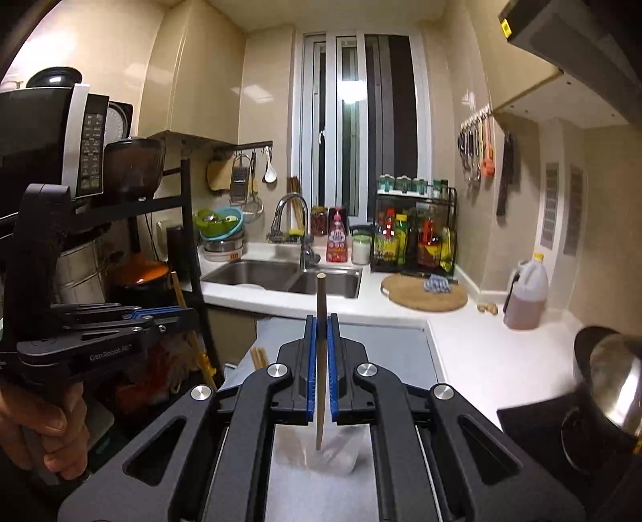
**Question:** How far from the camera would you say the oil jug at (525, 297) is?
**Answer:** Approximately 21.7 inches.

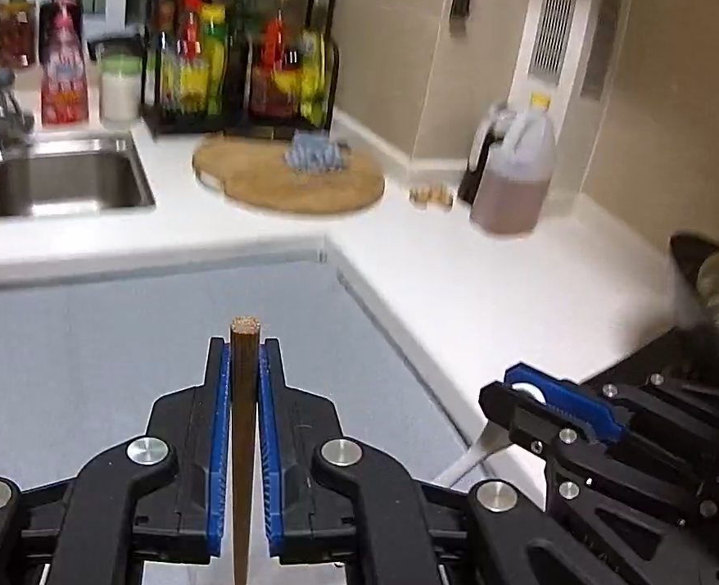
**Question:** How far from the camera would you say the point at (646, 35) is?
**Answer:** Approximately 29.9 inches.

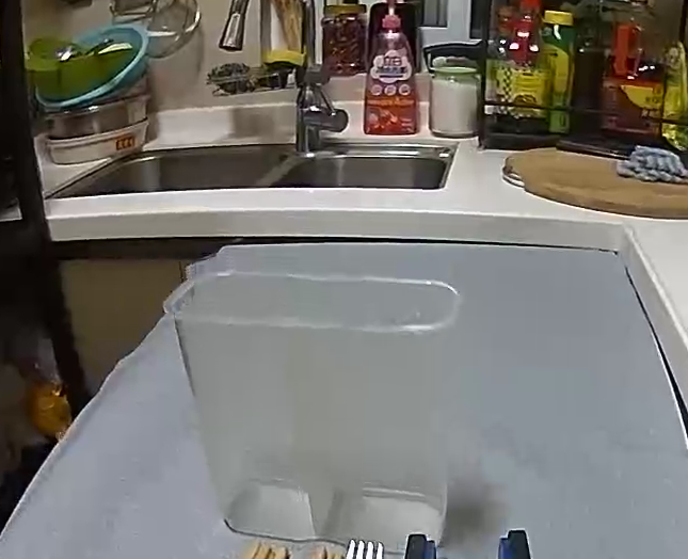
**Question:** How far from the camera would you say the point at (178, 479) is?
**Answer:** Approximately 17.3 inches.

